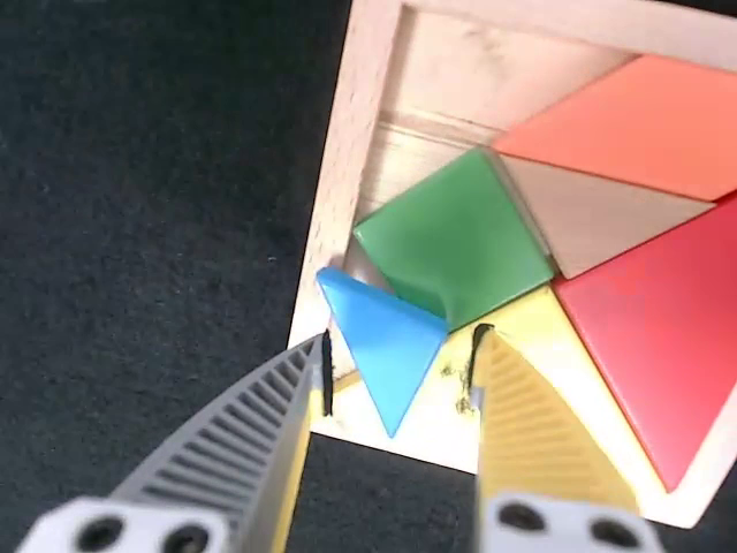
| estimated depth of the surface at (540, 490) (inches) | 3 |
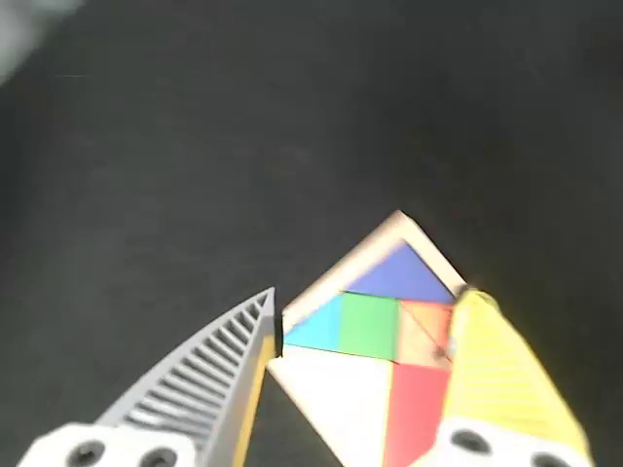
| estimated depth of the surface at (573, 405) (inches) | 9 |
